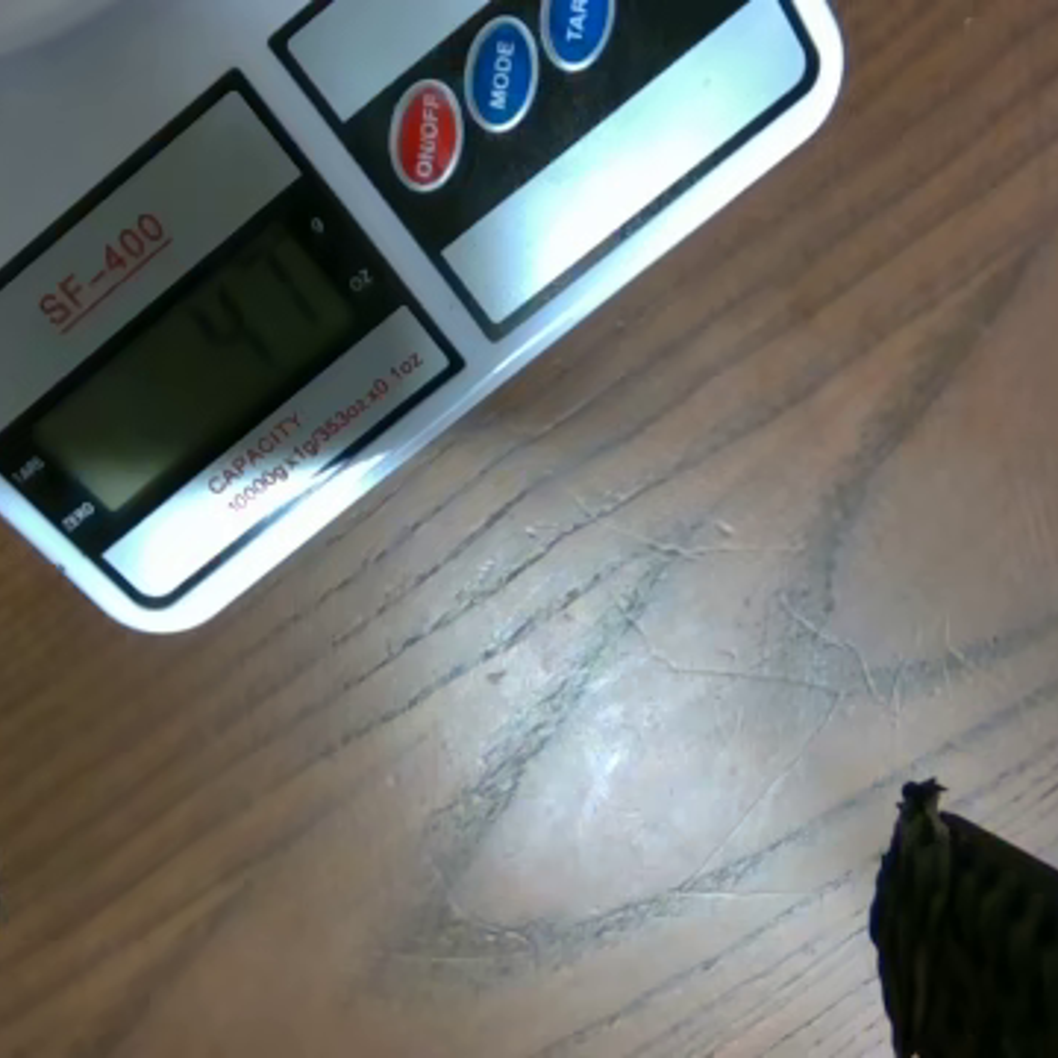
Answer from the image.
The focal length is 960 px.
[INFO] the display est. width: 22 mm
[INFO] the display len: 52 mm
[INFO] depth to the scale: 143 mm
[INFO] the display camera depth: 149 mm
